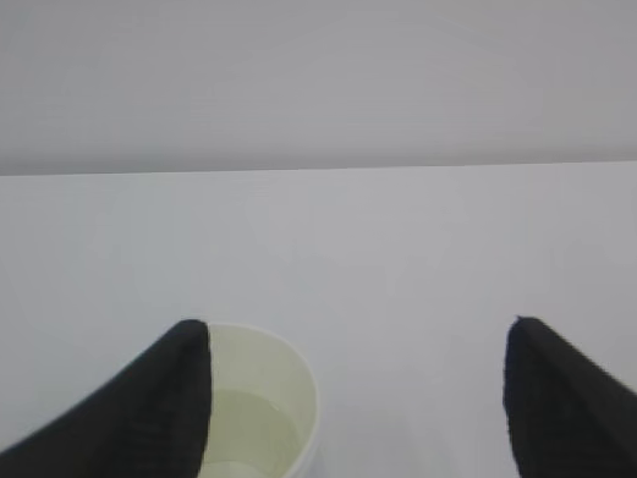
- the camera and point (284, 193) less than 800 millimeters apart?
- Yes
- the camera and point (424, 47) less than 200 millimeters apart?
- No
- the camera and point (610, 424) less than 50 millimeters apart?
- No
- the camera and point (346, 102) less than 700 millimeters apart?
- Yes
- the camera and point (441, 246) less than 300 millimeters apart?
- No
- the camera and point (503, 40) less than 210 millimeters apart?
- No
